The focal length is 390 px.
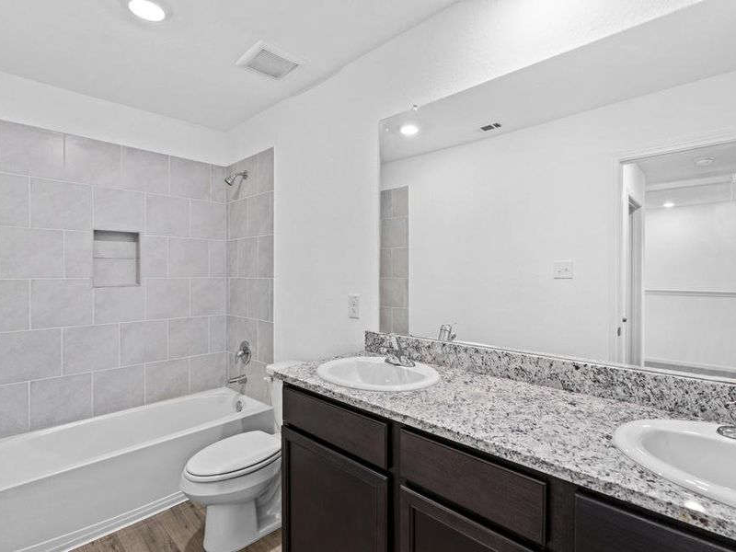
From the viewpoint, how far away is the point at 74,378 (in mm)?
2337

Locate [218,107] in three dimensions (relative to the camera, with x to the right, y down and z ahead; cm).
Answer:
(-99, -112, 256)

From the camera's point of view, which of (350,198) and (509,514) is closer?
(509,514)

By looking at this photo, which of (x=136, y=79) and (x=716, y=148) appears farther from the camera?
(x=136, y=79)

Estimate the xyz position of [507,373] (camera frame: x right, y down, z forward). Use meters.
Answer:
(0.51, 0.36, 1.41)

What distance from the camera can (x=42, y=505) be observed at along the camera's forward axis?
1.79 metres

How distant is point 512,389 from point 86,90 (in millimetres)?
2819

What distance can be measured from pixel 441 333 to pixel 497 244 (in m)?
0.44

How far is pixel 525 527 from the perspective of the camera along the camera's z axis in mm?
837

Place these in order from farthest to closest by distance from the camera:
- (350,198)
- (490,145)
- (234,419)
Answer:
(234,419) > (350,198) > (490,145)

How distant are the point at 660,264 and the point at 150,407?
112 inches

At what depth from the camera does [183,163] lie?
9.18 feet

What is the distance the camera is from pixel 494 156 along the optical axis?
147cm

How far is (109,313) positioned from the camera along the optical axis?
2.47 metres

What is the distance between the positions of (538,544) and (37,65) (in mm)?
2965

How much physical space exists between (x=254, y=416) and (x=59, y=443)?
41.9 inches

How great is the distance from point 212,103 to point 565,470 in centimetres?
269

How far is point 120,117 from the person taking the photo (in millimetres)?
2502

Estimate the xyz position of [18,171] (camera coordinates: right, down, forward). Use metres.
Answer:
(-1.95, -0.58, 2.17)

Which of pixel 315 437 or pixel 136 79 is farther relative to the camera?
pixel 136 79

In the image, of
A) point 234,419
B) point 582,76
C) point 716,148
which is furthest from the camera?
point 234,419

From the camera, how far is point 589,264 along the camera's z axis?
1235 millimetres

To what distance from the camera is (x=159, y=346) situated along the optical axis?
8.78ft
